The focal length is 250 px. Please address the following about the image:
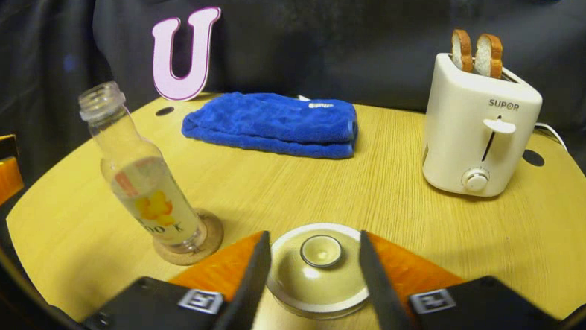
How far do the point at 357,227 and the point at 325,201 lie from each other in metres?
0.059

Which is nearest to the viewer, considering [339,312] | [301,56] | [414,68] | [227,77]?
[339,312]

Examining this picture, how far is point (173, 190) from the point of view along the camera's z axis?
0.199 meters

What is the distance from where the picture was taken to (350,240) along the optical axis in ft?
0.559

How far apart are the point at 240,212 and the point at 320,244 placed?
0.158 meters

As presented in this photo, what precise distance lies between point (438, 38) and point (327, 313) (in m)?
0.508

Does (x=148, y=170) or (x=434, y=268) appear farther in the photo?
(x=148, y=170)

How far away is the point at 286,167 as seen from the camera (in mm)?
362

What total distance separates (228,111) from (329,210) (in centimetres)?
30.4

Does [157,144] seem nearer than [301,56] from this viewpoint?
Yes

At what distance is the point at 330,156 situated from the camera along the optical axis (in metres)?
0.363

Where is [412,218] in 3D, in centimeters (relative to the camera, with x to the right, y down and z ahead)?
(13.5, 7.5, 24.9)

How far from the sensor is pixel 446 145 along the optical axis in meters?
0.232

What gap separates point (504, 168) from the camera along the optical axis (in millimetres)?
199

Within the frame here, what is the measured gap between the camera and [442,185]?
0.260m

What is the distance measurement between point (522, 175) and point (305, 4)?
561mm

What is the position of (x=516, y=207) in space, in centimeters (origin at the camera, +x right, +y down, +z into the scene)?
(28.9, 7.9, 21.1)

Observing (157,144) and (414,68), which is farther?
(157,144)

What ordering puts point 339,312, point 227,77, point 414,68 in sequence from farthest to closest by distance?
point 227,77
point 414,68
point 339,312

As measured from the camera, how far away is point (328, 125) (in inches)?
14.40

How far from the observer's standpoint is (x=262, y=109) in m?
0.459

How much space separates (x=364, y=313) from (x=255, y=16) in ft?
2.082

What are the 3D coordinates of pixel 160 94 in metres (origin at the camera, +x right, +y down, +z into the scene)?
(-0.422, -0.232, 0.640)
